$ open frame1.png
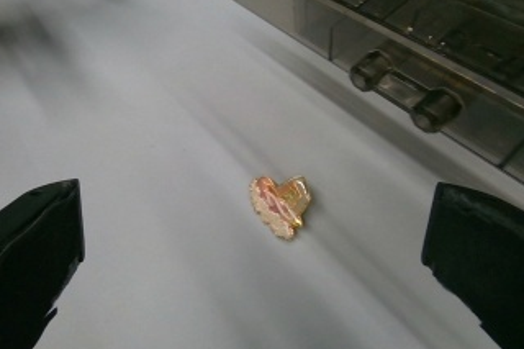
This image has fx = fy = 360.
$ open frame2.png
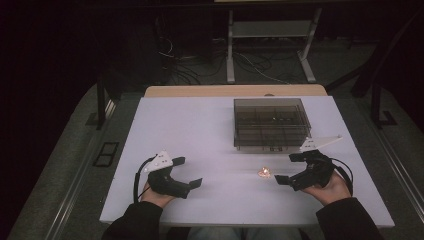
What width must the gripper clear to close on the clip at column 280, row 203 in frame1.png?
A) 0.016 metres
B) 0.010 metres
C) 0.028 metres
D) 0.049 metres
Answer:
C
